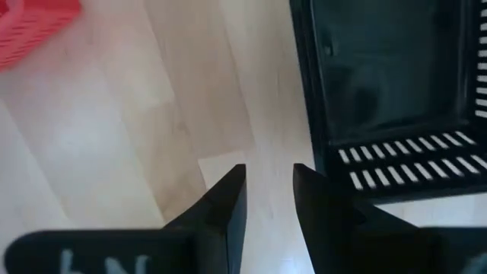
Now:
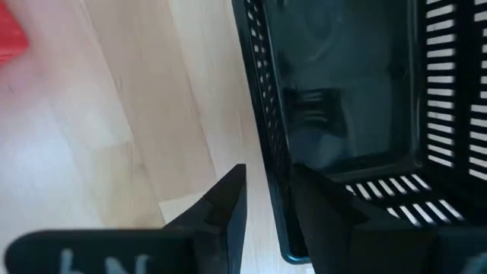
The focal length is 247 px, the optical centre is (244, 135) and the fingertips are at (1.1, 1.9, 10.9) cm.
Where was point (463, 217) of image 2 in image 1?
out of view
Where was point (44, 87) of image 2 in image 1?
[95, 51]
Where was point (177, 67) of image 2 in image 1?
[217, 26]
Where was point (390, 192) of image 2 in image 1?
[431, 147]
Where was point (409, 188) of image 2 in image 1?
[452, 144]
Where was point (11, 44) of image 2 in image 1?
[65, 8]
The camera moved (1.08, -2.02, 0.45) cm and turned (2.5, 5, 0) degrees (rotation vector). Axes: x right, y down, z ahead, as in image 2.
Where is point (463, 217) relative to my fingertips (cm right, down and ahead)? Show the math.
In image 1: out of view, so can't triangulate
Depth: about 13.8 cm
Right of the camera: about 12.4 cm
Down from the camera: about 4.6 cm
Offset = (right, down, depth) - fingertips = (12.4, 4.6, 13.8) - (1.1, 1.9, 10.9) = (11.3, 2.7, 2.9) cm
Would the fingertips close on that exact spot? no
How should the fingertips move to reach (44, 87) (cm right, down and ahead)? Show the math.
In image 1: (95, 51)
Lens distortion: small
Without the rotation = (95, 51) rotated by (-2.5, -5, 0) degrees = (66, 58)
Parallax in y = 58 - 87 = -29 px
Pixels from centre = 58 - 135 = -77 px
Depth = (focal length * move down - pixels from centre * move ahead) / parallax = (247 * (-2.02) - (-77) * 0.45) / (-29) = (-498.94 - (-34.65)) / (-29) = -464.29 / (-29) = 16.0 cm
Right of the camera = (x - centre x) * depth / focal length = (44 - 244) * 16.0 / 247 = -13.0 cm
Down from the camera = (y - centre y) * depth / focal length = (87 - 135) * 16.0 / 247 = -3.1 cm
Offset = (right, down, depth) - fingertips = (-13.0, -3.1, 16.0) - (1.1, 1.9, 10.9) = (-14.1, -5.0, 5.1) cm
Would the fingertips close on that exact spot? no
